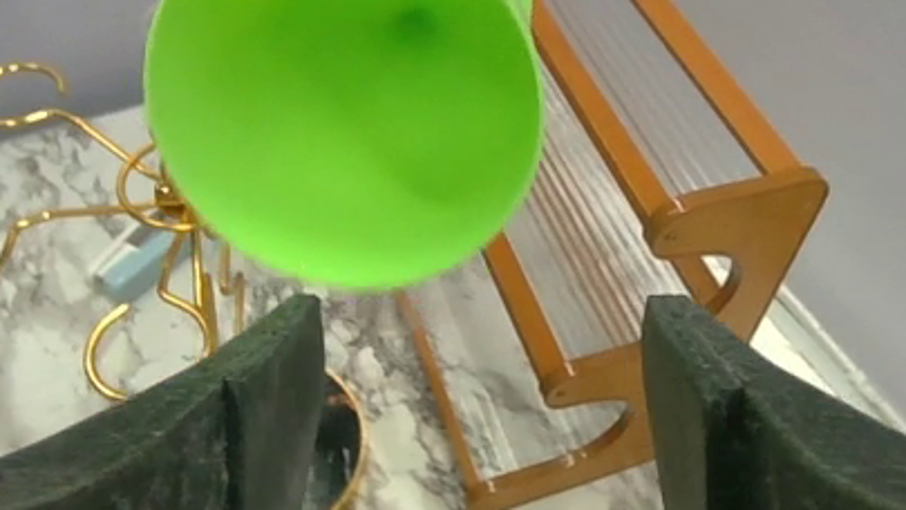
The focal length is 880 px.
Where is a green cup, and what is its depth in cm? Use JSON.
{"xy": [345, 72], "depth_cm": 20.4}
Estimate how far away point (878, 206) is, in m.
0.70
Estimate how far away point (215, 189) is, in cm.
18.7
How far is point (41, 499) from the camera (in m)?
0.07
